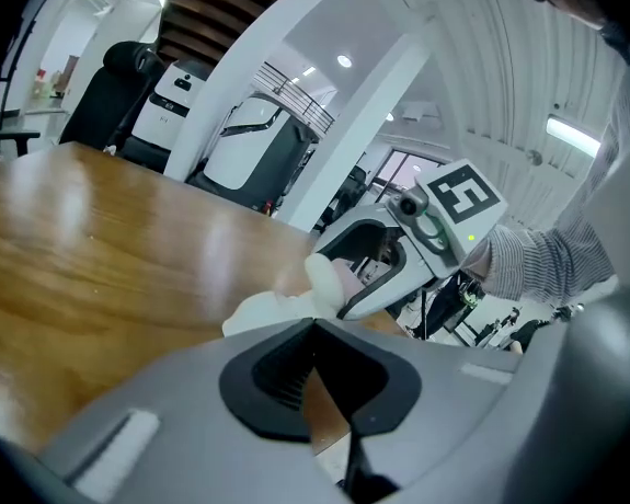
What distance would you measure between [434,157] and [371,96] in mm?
6477

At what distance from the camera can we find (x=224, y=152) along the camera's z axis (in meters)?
1.047

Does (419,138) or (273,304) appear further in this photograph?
(419,138)

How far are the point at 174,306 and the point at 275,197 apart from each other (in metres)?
1.395

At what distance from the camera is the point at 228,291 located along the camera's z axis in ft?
0.731

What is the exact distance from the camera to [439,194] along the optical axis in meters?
0.146

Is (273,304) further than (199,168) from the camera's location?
No

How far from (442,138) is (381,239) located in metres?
6.910

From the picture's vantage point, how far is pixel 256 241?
0.394m

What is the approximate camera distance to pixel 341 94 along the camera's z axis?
15.503 ft

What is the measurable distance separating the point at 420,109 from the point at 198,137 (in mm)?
6556

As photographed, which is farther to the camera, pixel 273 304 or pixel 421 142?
pixel 421 142

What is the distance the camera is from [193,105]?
0.604 metres

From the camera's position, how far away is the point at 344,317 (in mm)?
149

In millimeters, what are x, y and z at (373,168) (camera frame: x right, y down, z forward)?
(2682, -3818, 6807)

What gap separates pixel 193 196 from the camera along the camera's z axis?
1.209 feet

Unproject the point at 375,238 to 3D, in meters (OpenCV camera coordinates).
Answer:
(0.076, -0.017, 0.202)

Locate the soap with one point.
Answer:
(290,299)
